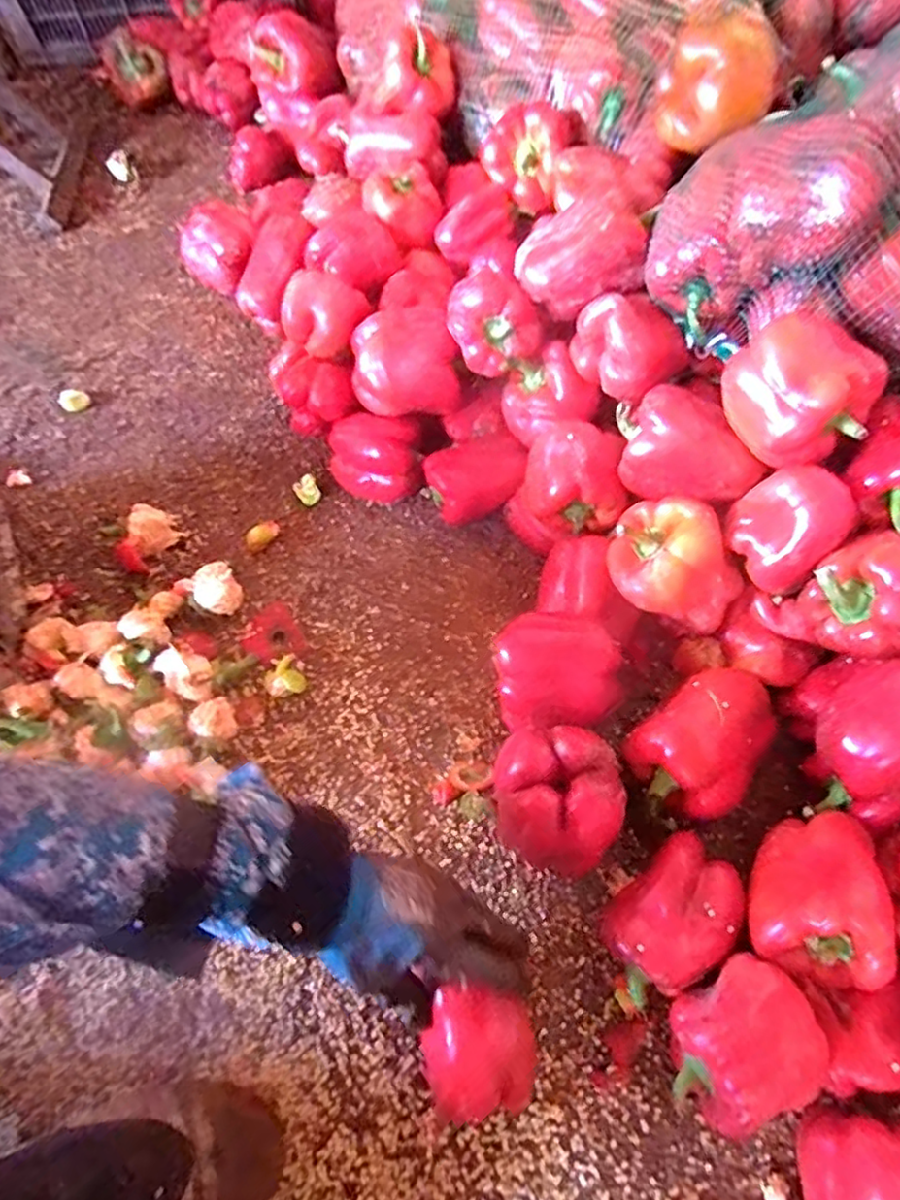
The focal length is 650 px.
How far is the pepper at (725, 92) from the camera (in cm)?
62.3
